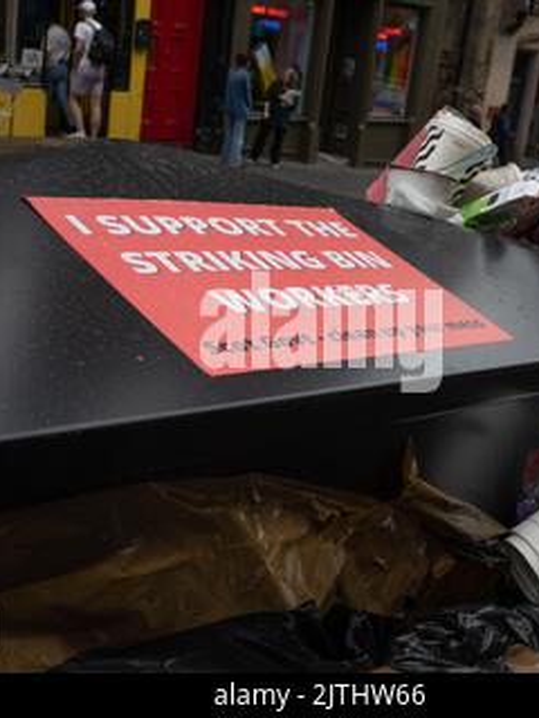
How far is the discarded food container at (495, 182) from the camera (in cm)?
272.5
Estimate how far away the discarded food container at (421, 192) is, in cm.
264.6
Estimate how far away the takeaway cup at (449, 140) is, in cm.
264.6
